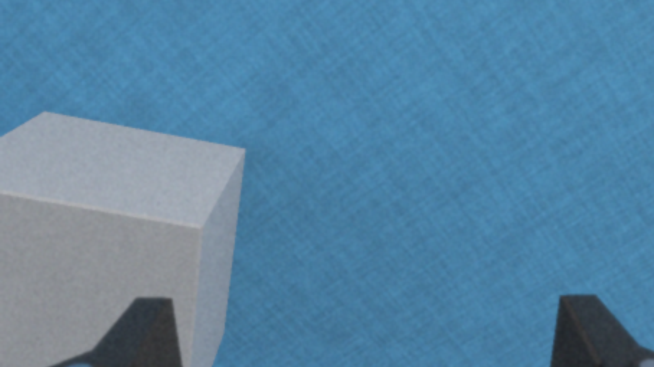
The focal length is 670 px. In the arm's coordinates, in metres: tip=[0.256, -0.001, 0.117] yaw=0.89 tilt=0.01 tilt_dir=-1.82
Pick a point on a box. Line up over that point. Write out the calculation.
Box: at (114, 242)
Going straight down, the gripper lands at: (369, 137)
Offset right in the image ≈ -0.068 m
Offset up in the image ≈ -0.009 m
Image right, in the arm's axes = (cos(yaw), sin(yaw)) = (cos(0.89), sin(0.89)) = (0.629, 0.777)
Image up, in the arm's axes = (-sin(yaw), cos(yaw)) = (-0.777, 0.629)
Move = offset right × image right + offset up × image up = -0.068 × (0.629, 0.777) + (-0.009) × (-0.777, 0.629) = (-0.036, -0.058) m
Goal = tip + move = (0.256, -0.001) + (-0.036, -0.058) = (0.220, -0.059) m
Distance to move = √((-0.036)² + (-0.058)²) = 0.068 m
Lined up to begin with (within 0.02 m)? 0.068 ≥ 0.02, so no
